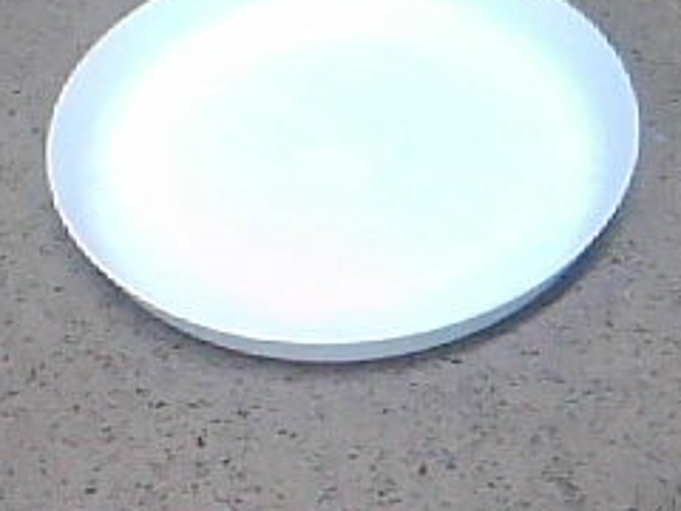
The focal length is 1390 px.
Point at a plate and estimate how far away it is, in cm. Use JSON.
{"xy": [324, 151], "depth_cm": 45.0}
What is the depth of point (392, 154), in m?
0.446
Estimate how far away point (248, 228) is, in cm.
43.1
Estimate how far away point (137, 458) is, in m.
0.384
